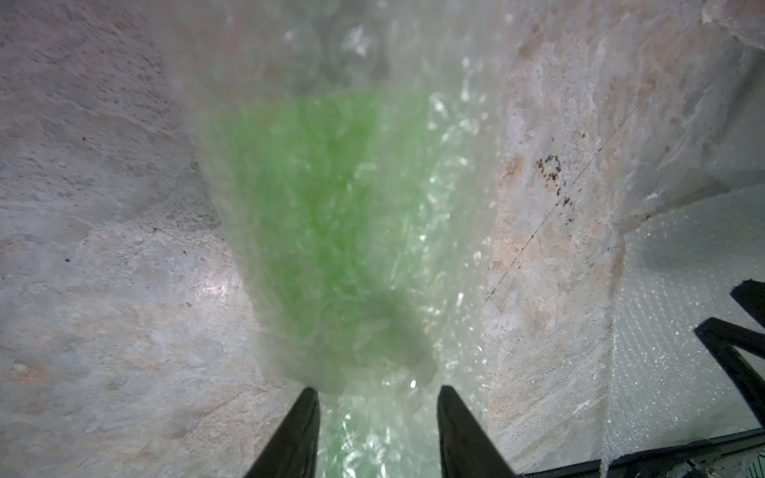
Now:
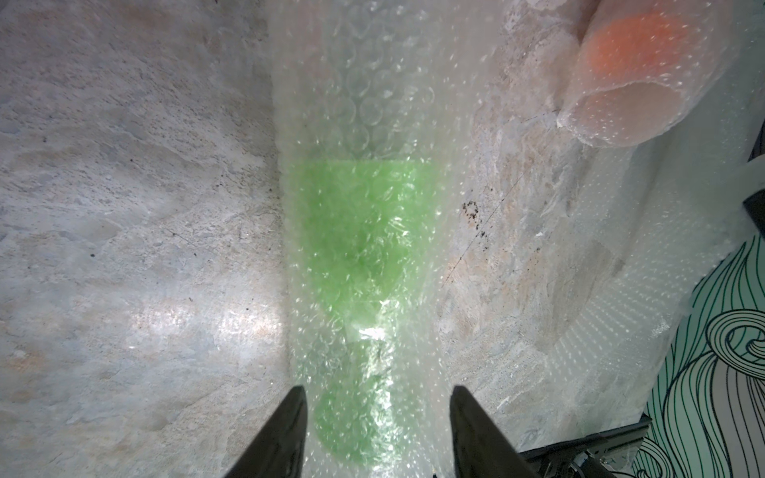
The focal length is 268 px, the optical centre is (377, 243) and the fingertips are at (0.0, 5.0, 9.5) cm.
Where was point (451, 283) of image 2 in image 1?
[518, 269]
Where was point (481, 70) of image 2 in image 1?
out of view
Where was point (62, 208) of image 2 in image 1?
[19, 207]
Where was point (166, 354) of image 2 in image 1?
[172, 363]
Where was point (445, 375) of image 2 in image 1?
[504, 378]
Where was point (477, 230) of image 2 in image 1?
[558, 197]
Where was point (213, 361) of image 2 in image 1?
[226, 370]
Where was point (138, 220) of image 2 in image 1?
[109, 215]
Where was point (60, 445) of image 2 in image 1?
[85, 452]
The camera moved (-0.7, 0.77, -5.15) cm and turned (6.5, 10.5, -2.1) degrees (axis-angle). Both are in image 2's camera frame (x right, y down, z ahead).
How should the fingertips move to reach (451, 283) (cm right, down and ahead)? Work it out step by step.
Same point in image 1: (518, 269)
Lens distortion: small, but non-square pixels can throw off triangulation
Estimated depth: about 25.7 cm
Right of the camera: about 7.2 cm
Down from the camera: about 3.6 cm
Offset = (right, down, depth) - fingertips = (7.2, 3.6, 25.7) - (0.0, 5.0, 9.5) = (7.2, -1.4, 16.2) cm
Would closing now pinch that exact spot? no
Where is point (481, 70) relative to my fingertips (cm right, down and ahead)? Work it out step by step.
Same point in image 1: out of view, so can't triangulate
Estimated depth: about 21.7 cm
Right of the camera: about 8.5 cm
Down from the camera: about -13.2 cm
Offset = (right, down, depth) - fingertips = (8.5, -13.2, 21.7) - (0.0, 5.0, 9.5) = (8.5, -18.2, 12.2) cm
Would closing now pinch that exact spot? no
